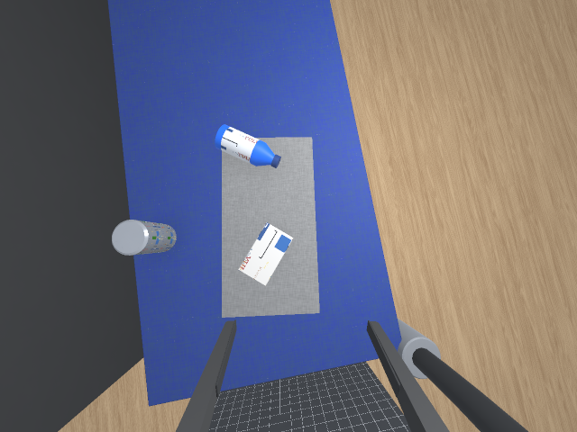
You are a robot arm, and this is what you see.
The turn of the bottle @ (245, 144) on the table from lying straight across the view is 24°.
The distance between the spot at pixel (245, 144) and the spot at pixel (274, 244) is 10.9in.
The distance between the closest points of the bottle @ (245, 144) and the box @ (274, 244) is 5.6in.
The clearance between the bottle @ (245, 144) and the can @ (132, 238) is 8.4in.
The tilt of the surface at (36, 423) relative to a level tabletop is 90°.
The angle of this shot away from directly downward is 7°.
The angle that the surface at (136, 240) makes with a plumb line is 90°.
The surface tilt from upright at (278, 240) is 90°.
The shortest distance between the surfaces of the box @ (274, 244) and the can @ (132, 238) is 7.4in.
